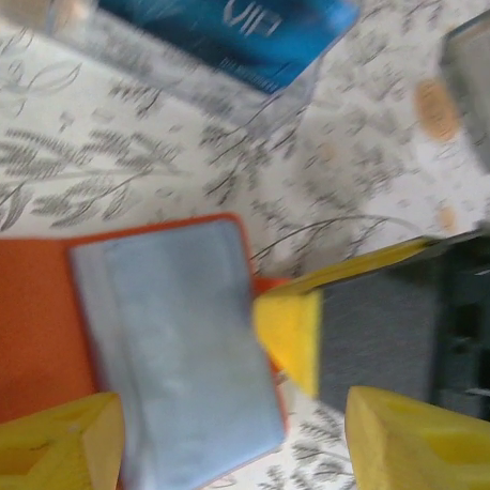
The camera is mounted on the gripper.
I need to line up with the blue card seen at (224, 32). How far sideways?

left: 0.3 cm

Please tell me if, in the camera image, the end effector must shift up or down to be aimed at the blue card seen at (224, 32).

up

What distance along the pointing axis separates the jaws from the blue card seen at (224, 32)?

11.5 cm

